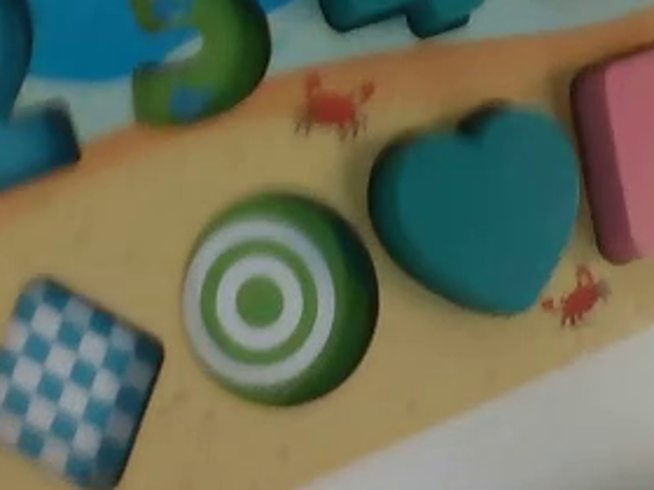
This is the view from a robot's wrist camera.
Query: distance camera the surface at (x=573, y=103)
I need it in mm.
Result: 235 mm
Query: What's the camera depth reading for the surface at (x=145, y=10)? I need it in mm.
Result: 203 mm
Query: How much distance separates the camera from the surface at (x=337, y=243)? I need it in mm.
Result: 214 mm
Query: the surface at (x=416, y=241) further than 100 mm from cam
Result: yes
